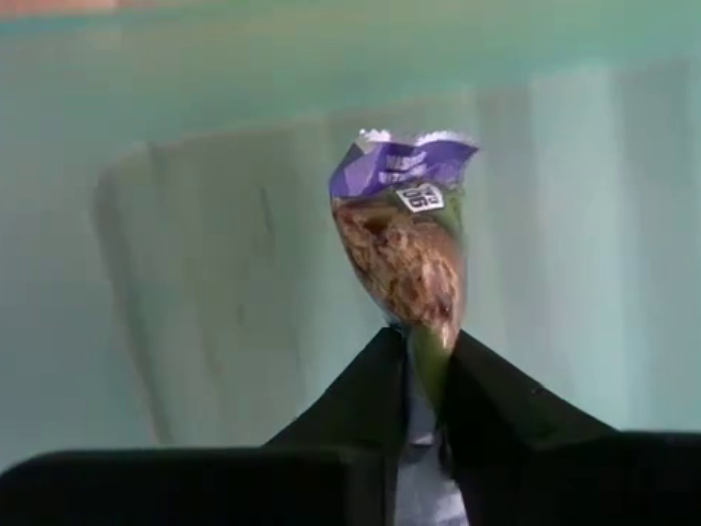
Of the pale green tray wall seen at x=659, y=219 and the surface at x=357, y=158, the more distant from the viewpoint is the pale green tray wall seen at x=659, y=219.
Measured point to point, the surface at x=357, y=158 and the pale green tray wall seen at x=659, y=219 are 118 mm apart.
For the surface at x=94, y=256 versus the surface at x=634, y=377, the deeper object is the surface at x=634, y=377.
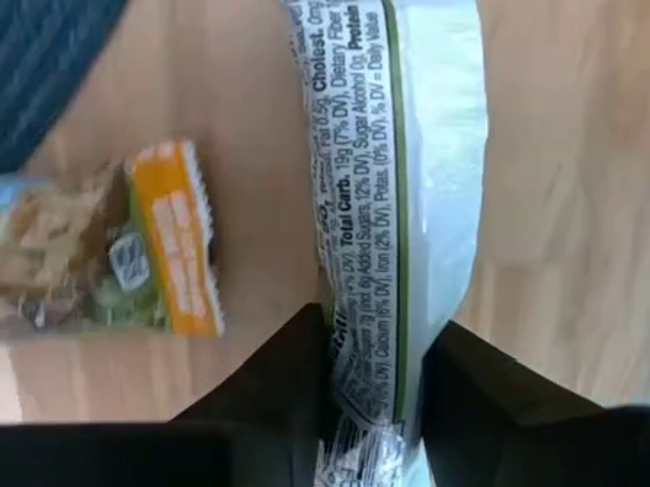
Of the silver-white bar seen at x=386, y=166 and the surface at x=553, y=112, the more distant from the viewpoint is the surface at x=553, y=112.
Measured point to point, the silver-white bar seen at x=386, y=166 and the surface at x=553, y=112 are 52 mm apart.
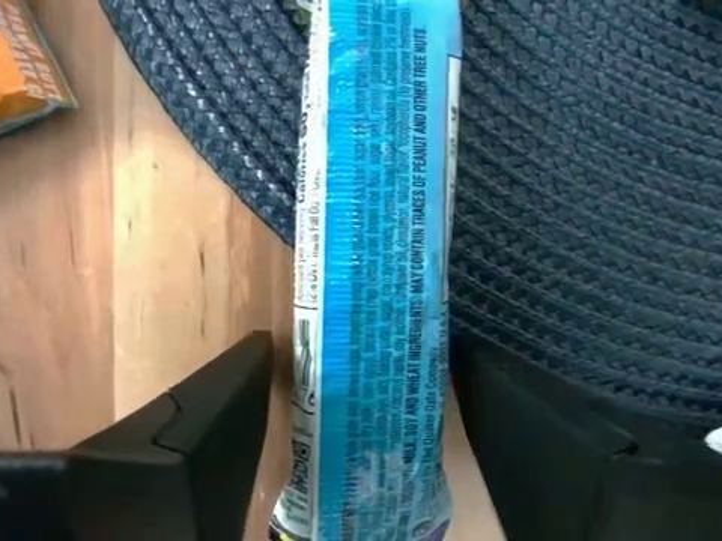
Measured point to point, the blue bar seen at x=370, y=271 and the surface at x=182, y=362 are 51 mm apart.
